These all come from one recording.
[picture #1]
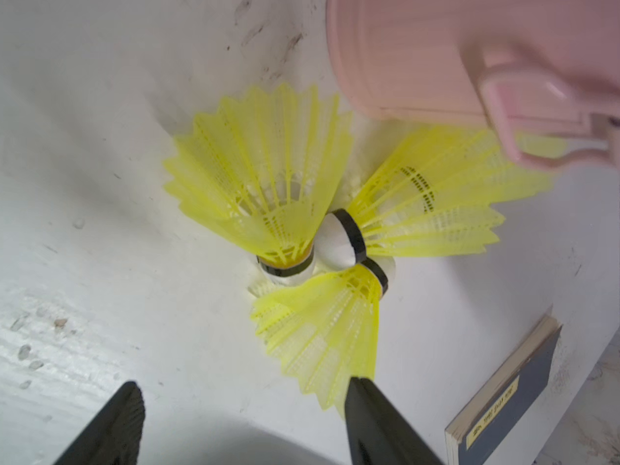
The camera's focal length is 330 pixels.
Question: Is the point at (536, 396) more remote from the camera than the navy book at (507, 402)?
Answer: yes

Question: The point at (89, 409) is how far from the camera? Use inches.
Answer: 5.2 inches

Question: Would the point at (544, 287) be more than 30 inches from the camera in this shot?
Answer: no

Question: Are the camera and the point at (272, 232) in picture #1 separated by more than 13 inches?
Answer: no

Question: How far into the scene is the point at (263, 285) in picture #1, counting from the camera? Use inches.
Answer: 6.6 inches

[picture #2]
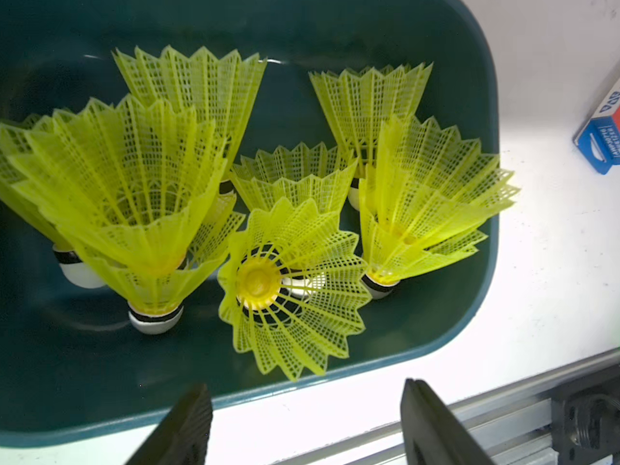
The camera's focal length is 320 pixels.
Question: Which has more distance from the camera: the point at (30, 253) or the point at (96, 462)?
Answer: the point at (96, 462)

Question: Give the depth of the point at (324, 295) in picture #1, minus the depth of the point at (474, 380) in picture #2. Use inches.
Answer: -3.4 inches

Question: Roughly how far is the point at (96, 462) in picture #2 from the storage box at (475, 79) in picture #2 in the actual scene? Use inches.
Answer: 10.9 inches

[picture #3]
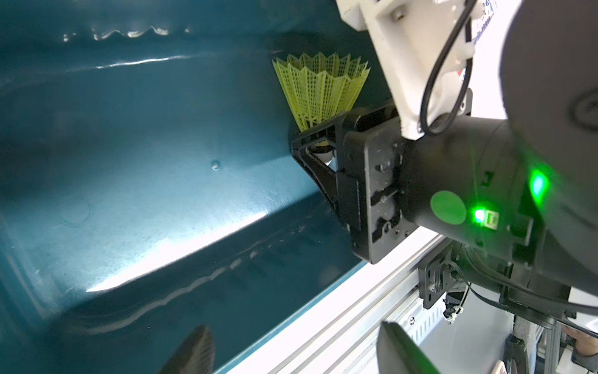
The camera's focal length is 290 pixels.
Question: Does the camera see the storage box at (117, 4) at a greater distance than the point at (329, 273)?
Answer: no

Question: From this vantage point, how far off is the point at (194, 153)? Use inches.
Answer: 7.2 inches

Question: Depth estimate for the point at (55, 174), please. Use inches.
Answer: 5.6 inches

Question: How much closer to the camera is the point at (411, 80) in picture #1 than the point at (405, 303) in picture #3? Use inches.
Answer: 9.6 inches

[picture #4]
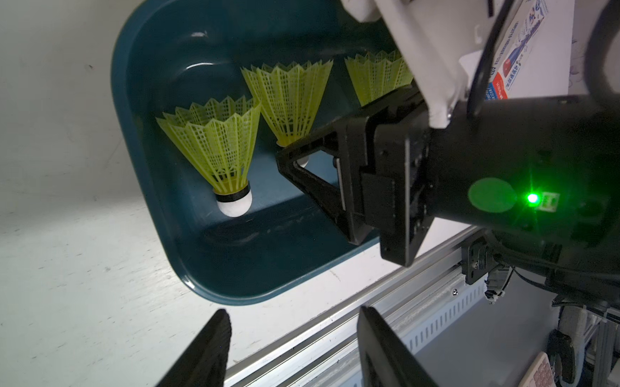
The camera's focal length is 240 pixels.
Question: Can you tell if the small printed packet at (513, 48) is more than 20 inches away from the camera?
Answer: no

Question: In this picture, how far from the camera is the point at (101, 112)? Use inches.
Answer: 5.6 inches

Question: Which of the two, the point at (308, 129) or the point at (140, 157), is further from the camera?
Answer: the point at (308, 129)

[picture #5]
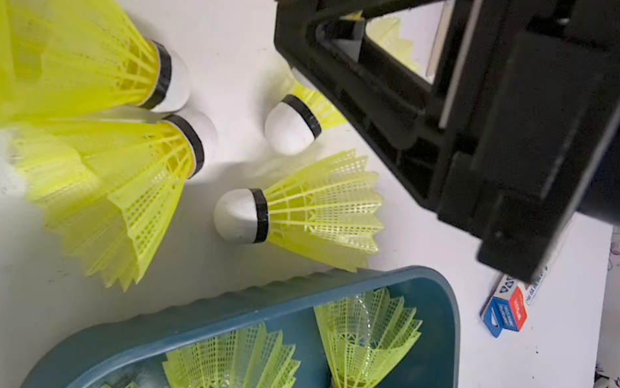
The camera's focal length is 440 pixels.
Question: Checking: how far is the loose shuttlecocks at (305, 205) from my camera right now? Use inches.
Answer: 8.8 inches

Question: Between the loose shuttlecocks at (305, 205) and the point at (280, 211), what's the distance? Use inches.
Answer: 0.5 inches

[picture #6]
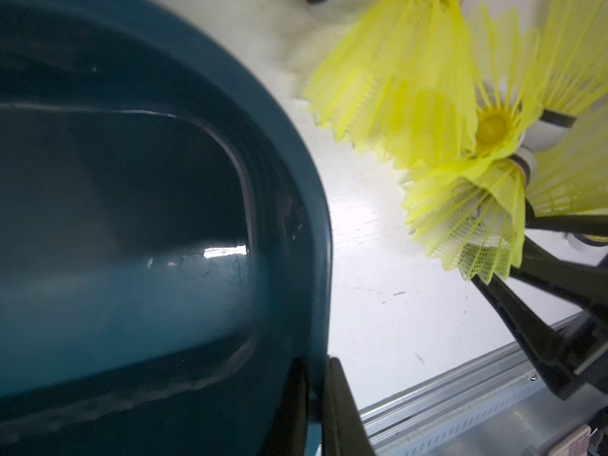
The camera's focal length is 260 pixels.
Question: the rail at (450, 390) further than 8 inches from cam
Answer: yes

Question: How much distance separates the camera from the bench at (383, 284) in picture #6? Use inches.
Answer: 6.9 inches

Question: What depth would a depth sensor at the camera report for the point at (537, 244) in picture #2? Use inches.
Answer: 10.1 inches

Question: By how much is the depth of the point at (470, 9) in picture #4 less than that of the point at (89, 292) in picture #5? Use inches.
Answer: 3.7 inches

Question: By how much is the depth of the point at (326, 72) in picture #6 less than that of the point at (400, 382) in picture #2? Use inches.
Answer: 5.2 inches

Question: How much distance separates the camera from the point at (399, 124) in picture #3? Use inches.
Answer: 5.6 inches

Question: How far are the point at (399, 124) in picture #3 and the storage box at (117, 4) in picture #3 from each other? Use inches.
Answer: 5.1 inches

